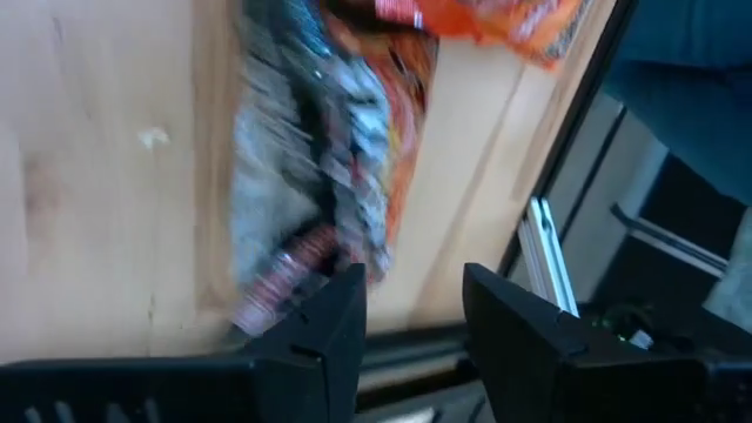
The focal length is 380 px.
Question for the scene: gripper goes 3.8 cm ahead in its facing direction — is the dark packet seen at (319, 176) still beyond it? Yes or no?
yes
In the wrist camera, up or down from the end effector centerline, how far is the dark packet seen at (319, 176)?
up 1.2 cm
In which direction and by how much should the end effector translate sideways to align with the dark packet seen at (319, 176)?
left 3.8 cm
